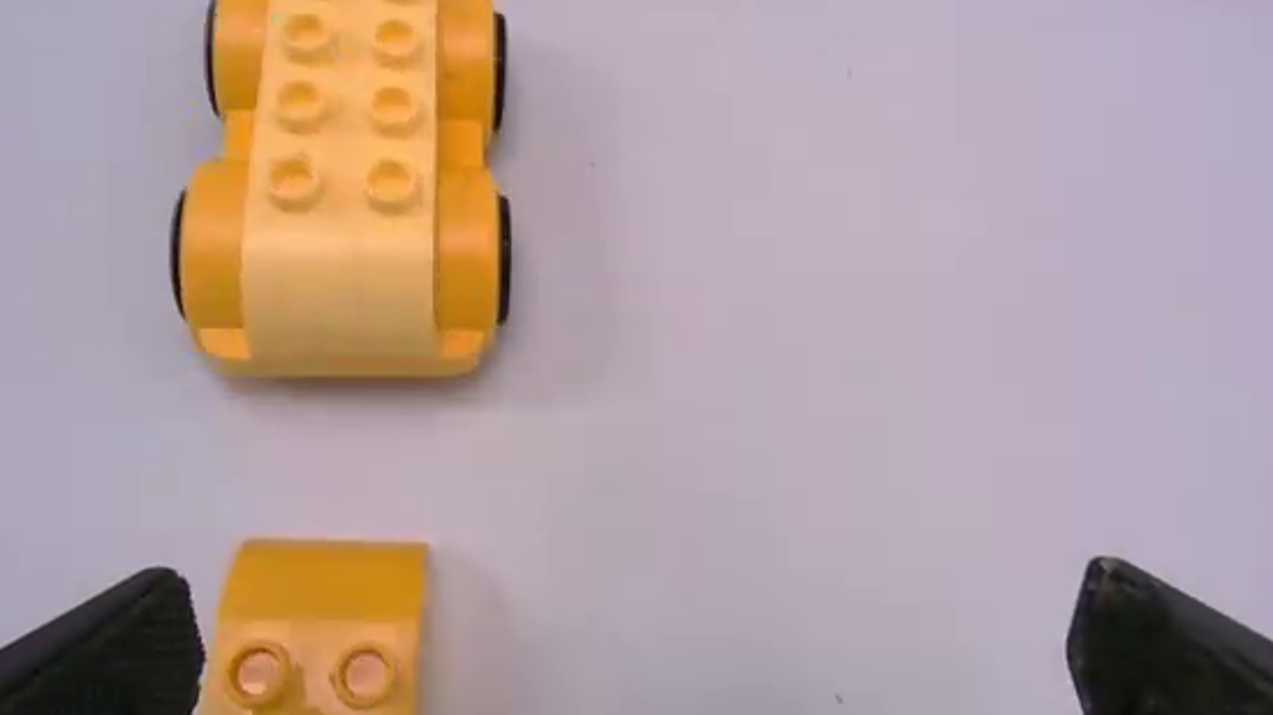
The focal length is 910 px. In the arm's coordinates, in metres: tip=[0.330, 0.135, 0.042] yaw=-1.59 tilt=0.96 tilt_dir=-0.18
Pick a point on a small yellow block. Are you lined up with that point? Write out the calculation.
Small yellow block: pixel (322, 588)
Spot straight below the gripper: (540, 681)
Error right in the image ≈ -0.038 m
Error up in the image ≈ 0.012 m
Image right, in the arm's axes = (cos(yaw), sin(yaw)) = (cos(-1.59), sin(-1.59)) = (-0.019, -1.000)
Image up, in the arm's axes = (-sin(yaw), cos(yaw)) = (1.000, -0.019)
Move = error right × image right + error up × image up = -0.038 × (-0.019, -1.000) + 0.012 × (1.000, -0.019) = (0.013, 0.038) m
Target = tip + move = (0.330, 0.135) + (0.013, 0.038) = (0.343, 0.173) m
Length of the move = √(0.013² + 0.038²) = 0.040 m
Lined up (within 0.02 m)? 0.040 ≥ 0.02, so no
